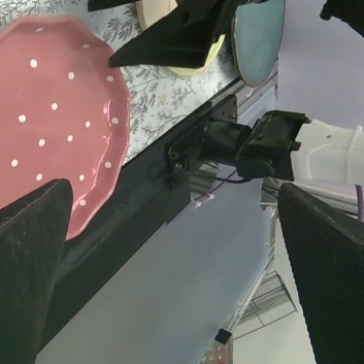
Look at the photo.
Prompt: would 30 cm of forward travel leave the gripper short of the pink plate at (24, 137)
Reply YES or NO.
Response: NO.

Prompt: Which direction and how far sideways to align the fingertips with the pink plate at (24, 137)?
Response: Left by 12.1 cm.

